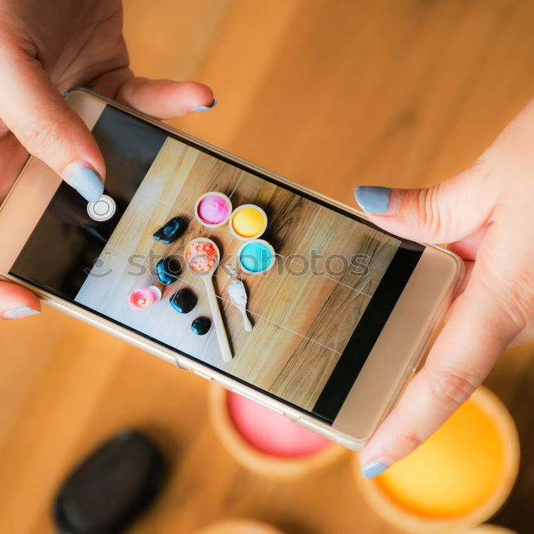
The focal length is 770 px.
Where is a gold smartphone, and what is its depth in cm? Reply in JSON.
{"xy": [220, 246], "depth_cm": 25.6}
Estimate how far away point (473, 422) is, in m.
0.26
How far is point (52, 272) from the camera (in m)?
0.26
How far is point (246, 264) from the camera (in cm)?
25.5
